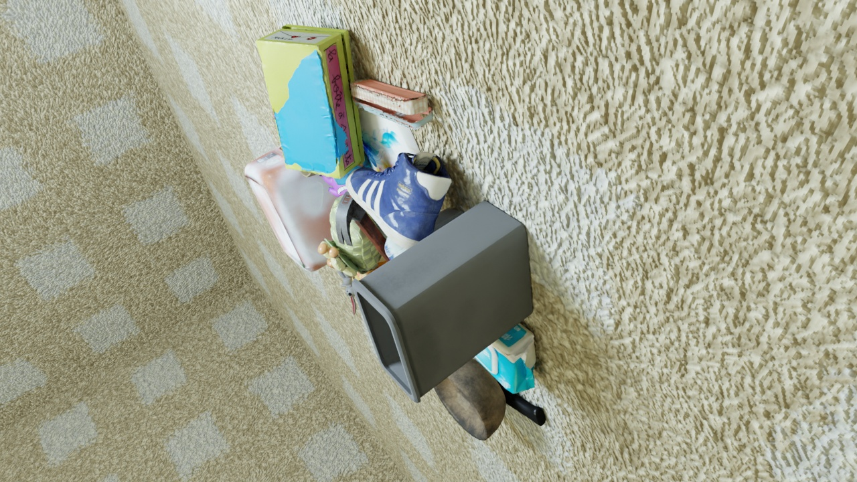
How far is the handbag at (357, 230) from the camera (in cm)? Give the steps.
Edges: (332, 203), (383, 264)
Actual span ≈ 15.3 cm
Apparent span = √((383 − 332)² + (264 − 203)²) = 80 px
Focal length ≈ 610 px
Depth = focal length × actual span / apparent span = 610 × 15.3 / 80 = 116.7 cm
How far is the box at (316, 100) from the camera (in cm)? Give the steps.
Edges: (301, 25), (319, 174)
Actual span ≈ 23.5 cm
Apparent span = √((319 − 301)² + (174 − 25)²) = 150 px
Depth = focal length × actual span / apparent span = 610 × 23.5 / 150 = 95.6 cm
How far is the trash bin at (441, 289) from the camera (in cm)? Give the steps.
Edges: (372, 345), (528, 245)
Actual span ≈ 25.3 cm
Apparent span = √((528 − 372)² + (345 − 245)²) = 185 px
Depth = focal length × actual span / apparent span = 610 × 25.3 / 185 = 83.4 cm
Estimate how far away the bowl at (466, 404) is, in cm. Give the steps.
Edges: (453, 373), (498, 427)
Actual span ≈ 13.3 cm
Apparent span = √((498 − 453)² + (427 − 373)²) = 70 px
Depth = focal length × actual span / apparent span = 610 × 13.3 / 70 = 115.9 cm
